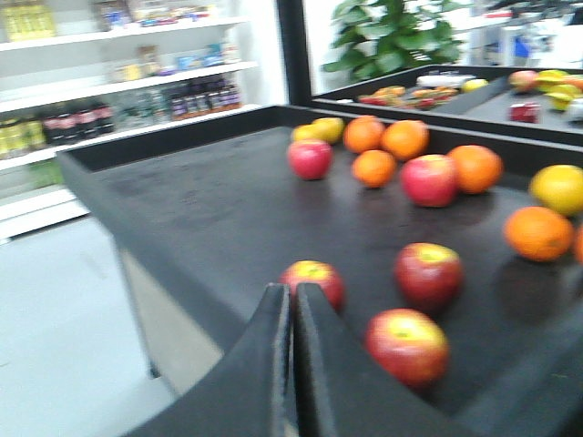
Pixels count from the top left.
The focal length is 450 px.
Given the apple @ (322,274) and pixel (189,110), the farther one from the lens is pixel (189,110).
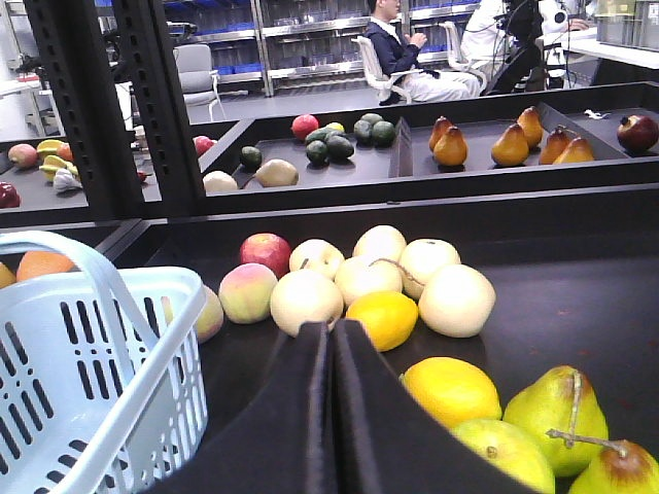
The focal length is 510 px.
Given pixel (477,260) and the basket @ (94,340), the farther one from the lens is pixel (477,260).
